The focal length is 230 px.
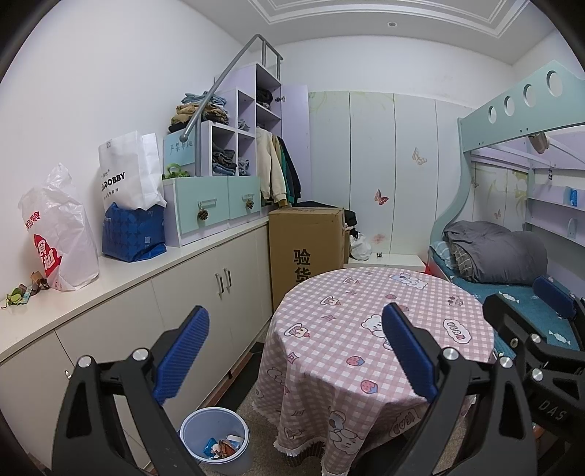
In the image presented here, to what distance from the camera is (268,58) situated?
1694mm

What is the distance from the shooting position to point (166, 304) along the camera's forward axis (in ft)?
2.245

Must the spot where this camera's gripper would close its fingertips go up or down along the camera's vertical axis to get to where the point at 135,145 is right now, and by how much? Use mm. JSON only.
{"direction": "up", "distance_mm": 416}

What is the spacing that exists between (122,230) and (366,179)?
5.894 ft

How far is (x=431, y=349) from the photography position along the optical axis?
0.224ft

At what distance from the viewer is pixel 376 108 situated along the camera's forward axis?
1.625m

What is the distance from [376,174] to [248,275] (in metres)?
1.356

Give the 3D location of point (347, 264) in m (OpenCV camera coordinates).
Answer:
(0.411, 0.158, 1.709)

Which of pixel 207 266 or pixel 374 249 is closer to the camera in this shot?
pixel 207 266

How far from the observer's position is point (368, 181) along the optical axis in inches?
71.90

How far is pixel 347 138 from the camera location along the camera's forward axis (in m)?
1.779

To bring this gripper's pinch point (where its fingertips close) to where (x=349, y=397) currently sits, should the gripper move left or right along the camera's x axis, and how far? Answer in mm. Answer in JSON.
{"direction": "right", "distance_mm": 88}

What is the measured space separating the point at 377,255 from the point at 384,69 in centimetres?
174.9

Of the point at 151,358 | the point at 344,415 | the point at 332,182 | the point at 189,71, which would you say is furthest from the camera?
the point at 332,182

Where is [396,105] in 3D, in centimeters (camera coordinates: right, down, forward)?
(89.9, -122.2, 155.9)

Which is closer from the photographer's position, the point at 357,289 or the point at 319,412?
the point at 319,412

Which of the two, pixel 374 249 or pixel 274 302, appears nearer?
pixel 274 302

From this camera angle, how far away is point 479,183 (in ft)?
4.839

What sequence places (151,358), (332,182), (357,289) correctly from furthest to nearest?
(332,182)
(357,289)
(151,358)

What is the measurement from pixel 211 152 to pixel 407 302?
1.103 m

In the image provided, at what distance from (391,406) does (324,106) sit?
2.114m

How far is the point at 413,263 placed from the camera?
1657 millimetres

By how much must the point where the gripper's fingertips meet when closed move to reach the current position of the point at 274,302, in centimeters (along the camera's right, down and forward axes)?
(-14.2, 38.3, 144.4)

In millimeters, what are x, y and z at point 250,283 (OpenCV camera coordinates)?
(-257, 227, 1286)

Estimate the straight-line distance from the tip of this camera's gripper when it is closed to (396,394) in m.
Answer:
0.288

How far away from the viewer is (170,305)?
0.703m

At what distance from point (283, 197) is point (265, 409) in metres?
1.295
